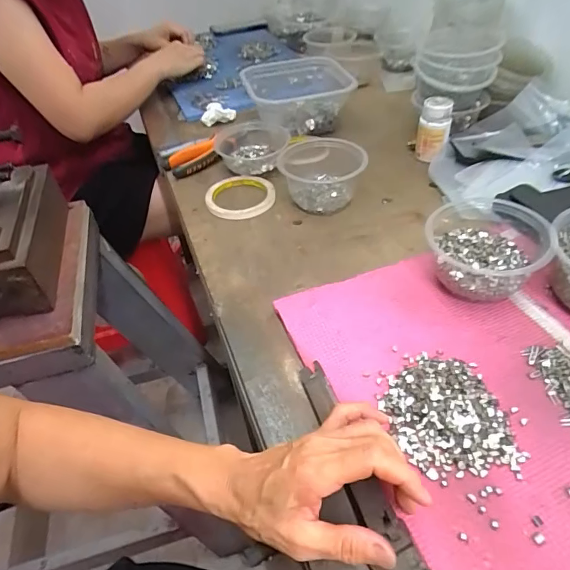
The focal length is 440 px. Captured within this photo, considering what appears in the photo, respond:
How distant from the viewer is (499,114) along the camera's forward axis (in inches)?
25.28

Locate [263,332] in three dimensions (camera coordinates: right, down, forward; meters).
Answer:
(-0.022, 0.049, 0.450)

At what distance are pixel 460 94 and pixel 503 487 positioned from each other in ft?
1.732

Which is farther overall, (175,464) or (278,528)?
(175,464)

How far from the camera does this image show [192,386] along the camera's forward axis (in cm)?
110.4

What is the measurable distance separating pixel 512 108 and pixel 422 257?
1.048ft

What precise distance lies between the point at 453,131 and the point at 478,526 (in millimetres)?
577

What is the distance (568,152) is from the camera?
60.0cm

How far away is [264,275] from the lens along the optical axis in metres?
0.500

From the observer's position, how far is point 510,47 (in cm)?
60.6

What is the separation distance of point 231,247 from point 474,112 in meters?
0.441

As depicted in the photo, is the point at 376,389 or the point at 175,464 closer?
the point at 175,464

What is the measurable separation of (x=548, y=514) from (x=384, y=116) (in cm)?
65.7

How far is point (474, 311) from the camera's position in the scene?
43.6 centimetres

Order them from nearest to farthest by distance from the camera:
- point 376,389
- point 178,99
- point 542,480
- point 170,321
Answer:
point 542,480
point 376,389
point 178,99
point 170,321

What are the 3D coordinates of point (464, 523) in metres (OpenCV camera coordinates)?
(0.124, 0.164, 0.301)

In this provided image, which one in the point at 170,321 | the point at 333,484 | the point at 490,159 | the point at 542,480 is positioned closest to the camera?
the point at 333,484

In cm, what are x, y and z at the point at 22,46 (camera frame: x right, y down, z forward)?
(-41.6, -37.9, 69.3)

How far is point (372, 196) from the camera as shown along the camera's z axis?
0.616 metres

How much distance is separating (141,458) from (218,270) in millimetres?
235

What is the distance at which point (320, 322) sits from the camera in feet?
1.423

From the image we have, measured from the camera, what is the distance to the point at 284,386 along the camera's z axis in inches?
15.93
